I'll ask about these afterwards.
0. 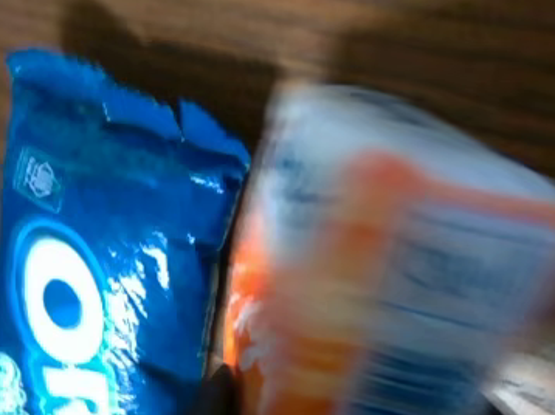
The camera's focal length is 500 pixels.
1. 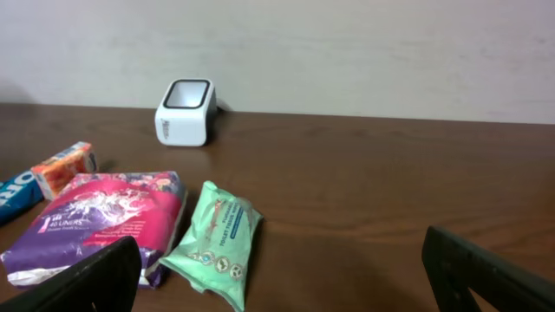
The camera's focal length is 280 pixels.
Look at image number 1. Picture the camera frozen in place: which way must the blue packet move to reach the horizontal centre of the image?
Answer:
right
